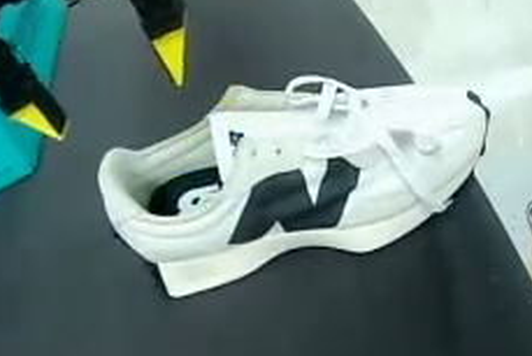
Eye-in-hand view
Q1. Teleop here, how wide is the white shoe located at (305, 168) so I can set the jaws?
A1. 11.6 cm.

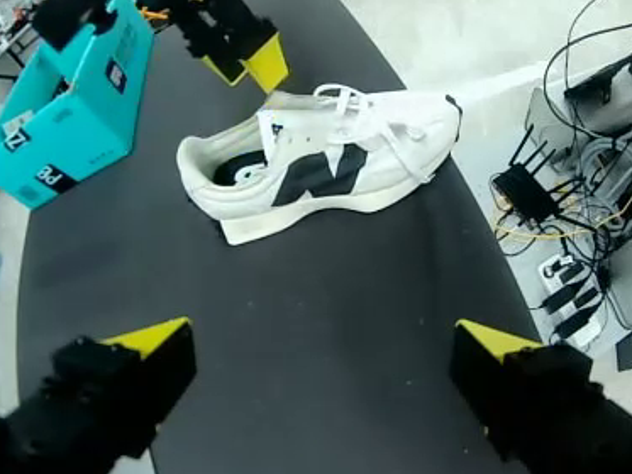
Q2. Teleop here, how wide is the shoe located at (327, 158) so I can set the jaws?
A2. 11.6 cm.

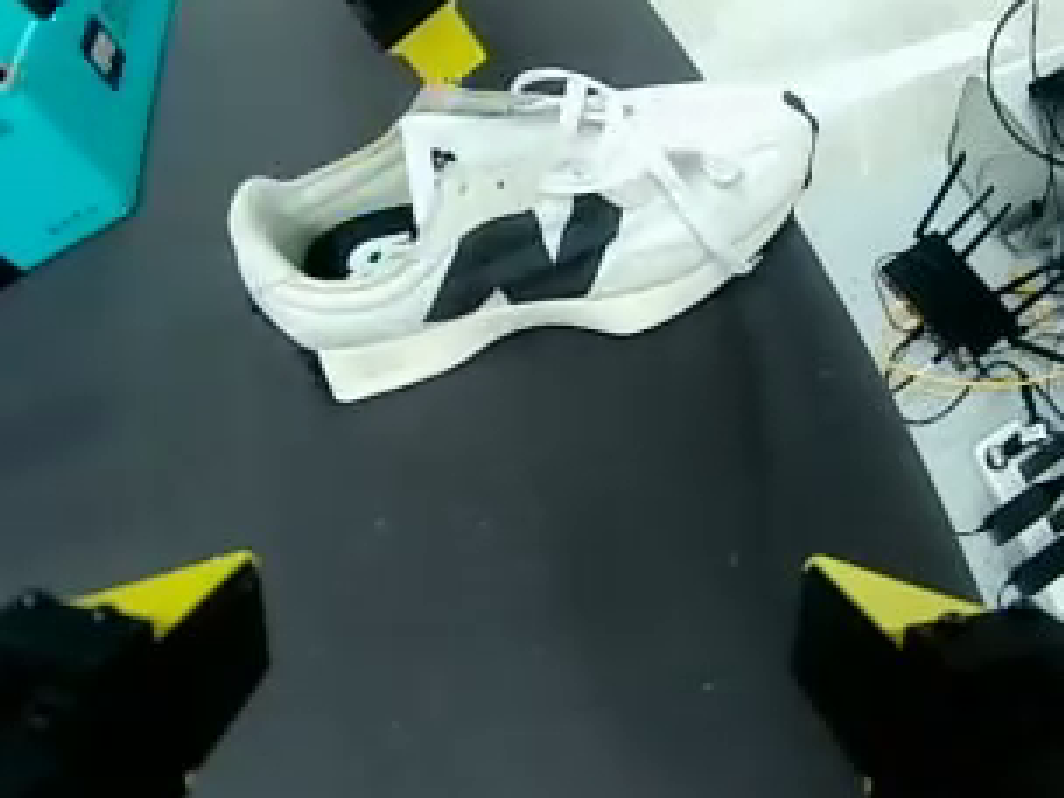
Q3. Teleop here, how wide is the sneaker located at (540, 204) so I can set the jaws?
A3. 11.8 cm.

